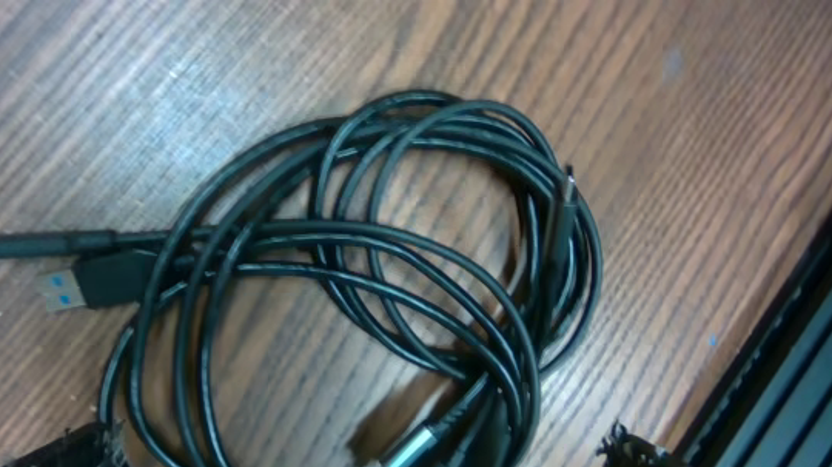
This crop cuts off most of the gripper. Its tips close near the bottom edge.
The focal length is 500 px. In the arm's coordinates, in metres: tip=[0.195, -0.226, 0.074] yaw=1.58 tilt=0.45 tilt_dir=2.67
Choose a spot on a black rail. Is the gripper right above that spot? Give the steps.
Black rail: at (797, 401)
Going straight down, the gripper lands at: (312, 357)
Error right in the image: about 0.204 m
Error up in the image: about -0.023 m
Image right, in the arm's axes = (cos(yaw), sin(yaw)) = (cos(1.58), sin(1.58)) = (-0.009, 1.000)
Image up, in the arm's axes = (-sin(yaw), cos(yaw)) = (-1.000, -0.009)
Move = error right * image right + error up * image up = 0.204 * (-0.009, 1.000) + (-0.023) * (-1.000, -0.009) = (0.021, 0.204) m
New position = tip + move = (0.195, -0.226) + (0.021, 0.204) = (0.216, -0.022) m
Length of the move = sqrt(0.021^2 + 0.204^2) = 0.205 m
Lined up (within 0.02 m)? 0.205 >= 0.02, so no
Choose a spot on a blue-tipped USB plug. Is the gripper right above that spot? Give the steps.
Blue-tipped USB plug: at (65, 285)
Going straight down, the gripper lands at: (312, 357)
Error right in the image: about -0.079 m
Error up in the image: about 0.027 m
Image right, in the arm's axes = (cos(yaw), sin(yaw)) = (cos(1.58), sin(1.58)) = (-0.009, 1.000)
Image up, in the arm's axes = (-sin(yaw), cos(yaw)) = (-1.000, -0.009)
Move = error right * image right + error up * image up = -0.079 * (-0.009, 1.000) + 0.027 * (-1.000, -0.009) = (-0.026, -0.079) m
New position = tip + move = (0.195, -0.226) + (-0.026, -0.079) = (0.169, -0.305) m
Length of the move = sqrt((-0.026)^2 + (-0.079)^2) = 0.083 m
Lined up (within 0.02 m)? 0.083 >= 0.02, so no
